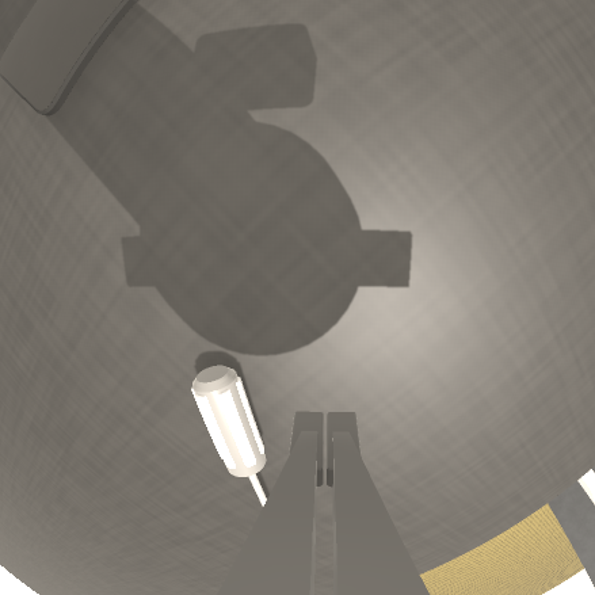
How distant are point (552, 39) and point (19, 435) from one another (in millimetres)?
439

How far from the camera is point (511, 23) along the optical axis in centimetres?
8.9

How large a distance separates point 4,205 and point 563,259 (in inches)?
11.80

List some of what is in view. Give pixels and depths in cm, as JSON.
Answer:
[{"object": "screwdriver", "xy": [231, 423], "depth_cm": 13.4}]

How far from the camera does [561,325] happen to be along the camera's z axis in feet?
0.42

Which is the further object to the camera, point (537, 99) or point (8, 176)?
point (8, 176)

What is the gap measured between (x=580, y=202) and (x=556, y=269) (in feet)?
0.12

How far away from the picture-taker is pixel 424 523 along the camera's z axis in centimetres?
17.8

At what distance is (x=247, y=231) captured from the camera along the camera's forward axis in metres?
0.13

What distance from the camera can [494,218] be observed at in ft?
0.39

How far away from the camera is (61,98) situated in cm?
11.2

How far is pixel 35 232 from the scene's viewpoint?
138mm

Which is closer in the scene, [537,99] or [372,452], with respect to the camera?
[537,99]

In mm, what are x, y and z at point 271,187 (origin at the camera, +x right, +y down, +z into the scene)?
(-10, -43, 124)

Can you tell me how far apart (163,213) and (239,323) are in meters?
0.06

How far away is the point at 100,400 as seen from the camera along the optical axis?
16.6 centimetres

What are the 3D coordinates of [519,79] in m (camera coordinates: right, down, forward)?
(0.094, -0.097, 0.098)
